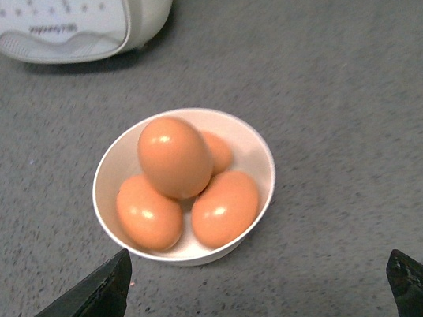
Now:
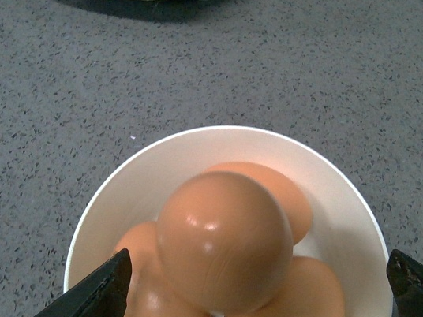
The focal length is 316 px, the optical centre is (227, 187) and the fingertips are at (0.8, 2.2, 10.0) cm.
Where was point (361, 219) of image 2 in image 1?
[257, 146]
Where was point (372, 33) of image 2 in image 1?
[258, 46]
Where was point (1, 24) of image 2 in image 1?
[1, 98]
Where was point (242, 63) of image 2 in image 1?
[175, 83]
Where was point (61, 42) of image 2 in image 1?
[47, 98]
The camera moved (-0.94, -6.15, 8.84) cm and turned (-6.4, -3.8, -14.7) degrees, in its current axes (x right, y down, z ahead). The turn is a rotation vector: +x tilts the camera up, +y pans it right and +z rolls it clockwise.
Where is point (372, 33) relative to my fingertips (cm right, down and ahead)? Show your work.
In image 1: (258, 46)
Lens distortion: small
Without the rotation = (258, 46) rotated by (6.4, 3.8, 14.7) degrees = (324, 16)
Parallax in x = 324 - 372 = -48 px
Pixels from centre = 324 - 227 = 97 px
Depth = (focal length * move right - pixels from centre * move ahead) / parallax = (316 * (-0.94) - 97 * 8.84) / (-48) = (-297.04 - 857.48) / (-48) = -1154.52 / (-48) = 24.1 cm
Right of the camera ~ 11.1 cm
Down from the camera ~ -11.9 cm
From the fingertips = (right, down, depth) - fingertips = (11.1, -11.9, 24.1) - (0.8, 2.2, 10.0) = (10.3, -14.1, 14.1) cm
Is that point where the fingertips would close? no
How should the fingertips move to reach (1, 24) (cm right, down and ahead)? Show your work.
In image 1: (1, 98)
Lens distortion: small
Without the rotation = (1, 98) rotated by (6.4, 3.8, 14.7) degrees = (55, 10)
Parallax in x = 55 - 1 = 54 px
Pixels from centre = 55 - 227 = -172 px
Depth = (focal length * move right - pixels from centre * move ahead) / parallax = (316 * (-0.94) - (-172) * 8.84) / 54 = (-297.04 - (-1520.48)) / 54 = 1223.44 / 54 = 22.7 cm
Right of the camera ~ -16.5 cm
Down from the camera ~ -11.9 cm
From the fingertips = (right, down, depth) - fingertips = (-16.5, -11.9, 22.7) - (0.8, 2.2, 10.0) = (-17.3, -14.1, 12.7) cm
Is that point where the fingertips would close? no
